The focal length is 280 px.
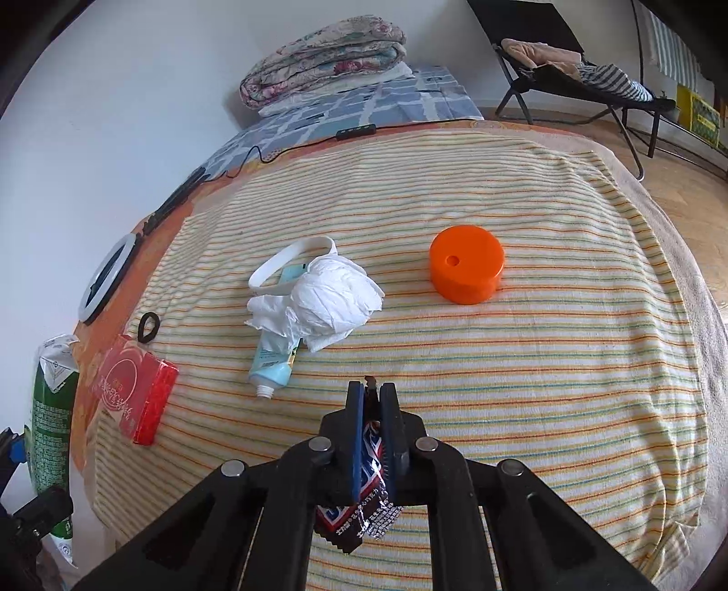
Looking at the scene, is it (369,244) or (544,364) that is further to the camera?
(369,244)

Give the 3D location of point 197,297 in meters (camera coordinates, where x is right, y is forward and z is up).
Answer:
(-0.164, 0.237, 0.018)

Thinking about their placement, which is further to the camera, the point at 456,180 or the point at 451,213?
the point at 456,180

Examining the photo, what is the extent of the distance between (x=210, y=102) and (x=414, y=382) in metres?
1.39

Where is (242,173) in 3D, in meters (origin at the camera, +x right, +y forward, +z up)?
(-0.239, 0.454, 0.276)

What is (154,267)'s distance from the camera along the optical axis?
363mm

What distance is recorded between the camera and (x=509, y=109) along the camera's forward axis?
1051 millimetres

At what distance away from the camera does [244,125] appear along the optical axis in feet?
3.46

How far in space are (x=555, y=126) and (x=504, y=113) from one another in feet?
0.92

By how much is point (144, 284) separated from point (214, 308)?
261 mm

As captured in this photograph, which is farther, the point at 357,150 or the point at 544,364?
the point at 357,150

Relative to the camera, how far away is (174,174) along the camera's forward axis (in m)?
0.76

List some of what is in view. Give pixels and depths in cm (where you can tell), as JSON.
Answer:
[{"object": "orange cap", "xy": [467, 264], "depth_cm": 14.9}, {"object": "pale blue tube", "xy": [273, 364], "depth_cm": 15.4}, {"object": "dark candy wrapper", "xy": [360, 514], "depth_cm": 7.8}, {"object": "red box", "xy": [134, 391], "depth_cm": 17.4}, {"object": "crumpled white tissue", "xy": [319, 305], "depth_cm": 14.5}, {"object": "black hair tie", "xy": [149, 326]}]

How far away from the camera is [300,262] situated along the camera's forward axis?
21.9 cm

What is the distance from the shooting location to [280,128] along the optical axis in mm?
708

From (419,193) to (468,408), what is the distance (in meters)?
0.18

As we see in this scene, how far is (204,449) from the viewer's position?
15.1 cm

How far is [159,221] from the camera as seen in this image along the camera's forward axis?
487 mm
